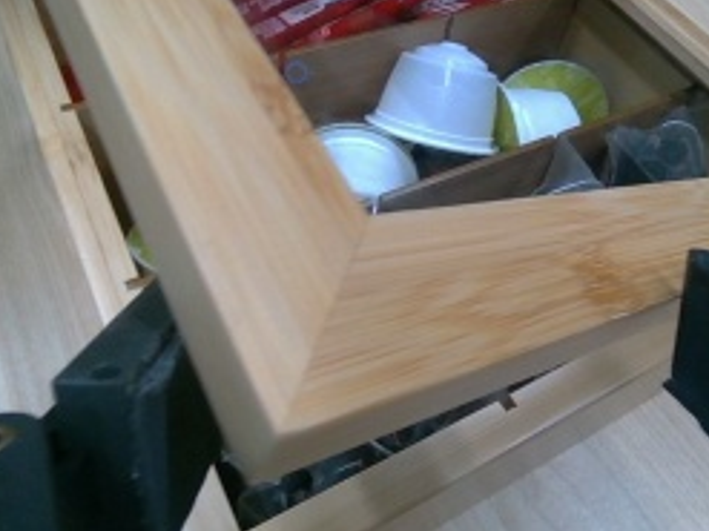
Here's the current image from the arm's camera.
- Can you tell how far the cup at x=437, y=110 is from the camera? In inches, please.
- 8.7 in, roughly.
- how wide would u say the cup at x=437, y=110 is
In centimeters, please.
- The cup at x=437, y=110: about 4.0 cm.
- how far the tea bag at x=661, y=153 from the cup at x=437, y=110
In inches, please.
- I'd say 3.1 in.
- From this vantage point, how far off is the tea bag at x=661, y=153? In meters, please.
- About 0.213 m.
